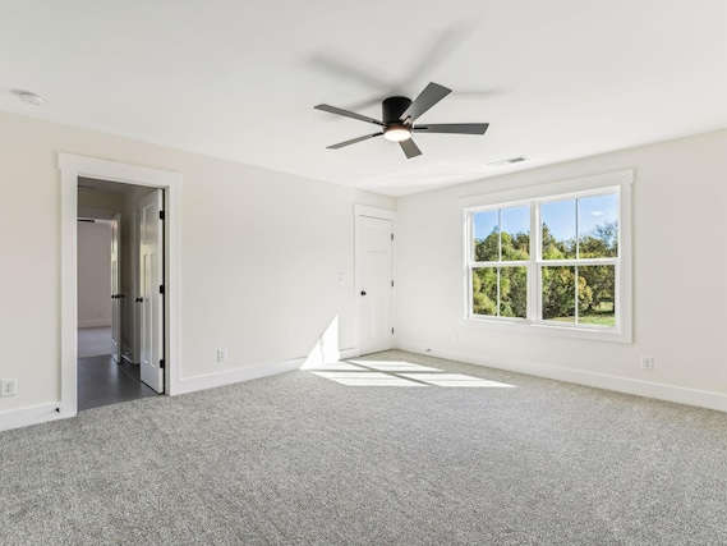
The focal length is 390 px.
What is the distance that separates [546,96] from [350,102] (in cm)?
140

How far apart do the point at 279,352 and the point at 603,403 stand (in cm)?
347

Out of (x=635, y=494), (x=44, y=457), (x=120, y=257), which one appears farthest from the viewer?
(x=120, y=257)

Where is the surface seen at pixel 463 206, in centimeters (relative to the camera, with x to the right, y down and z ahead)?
(137, -91, 535)

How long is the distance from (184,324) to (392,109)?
115 inches

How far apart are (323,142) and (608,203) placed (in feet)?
10.1

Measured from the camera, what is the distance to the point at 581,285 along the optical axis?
172 inches

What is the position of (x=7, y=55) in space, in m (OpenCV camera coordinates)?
(-2.06, -1.26, 2.28)

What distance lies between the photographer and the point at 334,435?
2936 mm

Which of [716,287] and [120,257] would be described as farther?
[120,257]

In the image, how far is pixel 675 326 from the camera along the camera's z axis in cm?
368

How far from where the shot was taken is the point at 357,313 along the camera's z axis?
568cm

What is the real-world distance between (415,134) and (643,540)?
312cm

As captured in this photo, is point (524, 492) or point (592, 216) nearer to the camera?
point (524, 492)

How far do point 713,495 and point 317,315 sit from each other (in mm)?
4044

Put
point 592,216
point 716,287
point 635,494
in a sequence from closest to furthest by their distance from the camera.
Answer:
point 635,494 < point 716,287 < point 592,216

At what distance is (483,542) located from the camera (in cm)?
176

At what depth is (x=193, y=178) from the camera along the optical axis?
409 cm

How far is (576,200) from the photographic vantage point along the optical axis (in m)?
4.40

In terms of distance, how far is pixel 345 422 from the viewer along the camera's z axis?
3.18 meters

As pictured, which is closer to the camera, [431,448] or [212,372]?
[431,448]

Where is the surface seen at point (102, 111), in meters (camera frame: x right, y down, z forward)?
(-2.03, -1.26, 3.07)

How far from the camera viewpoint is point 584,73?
2.47m
